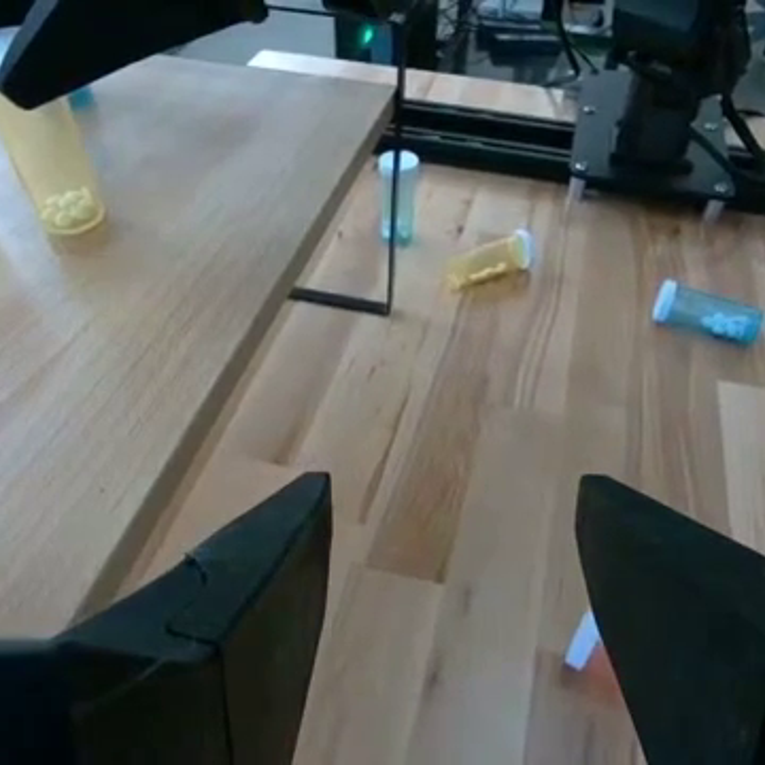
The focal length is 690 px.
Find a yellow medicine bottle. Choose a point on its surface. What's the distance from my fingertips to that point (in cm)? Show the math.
Where the fingertips would meet: at (468, 508), depth: about 11.0 cm
Yellow medicine bottle: at (43, 139), depth: about 22.6 cm
Forward = object depth - fingertip depth = 22.6 - 11.0 = 11.6 cm
Right of the fingertips: about -12.9 cm
Down from the fingertips: about -10.2 cm
Distance = sqrt(forward^2 + right^2 + down^2) = sqrt(11.6^2 + (-12.9)^2 + (-10.2)^2) = 20.1 cm
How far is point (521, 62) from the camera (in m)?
2.418
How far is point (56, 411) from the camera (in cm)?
18.7
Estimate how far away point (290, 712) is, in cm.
8.0
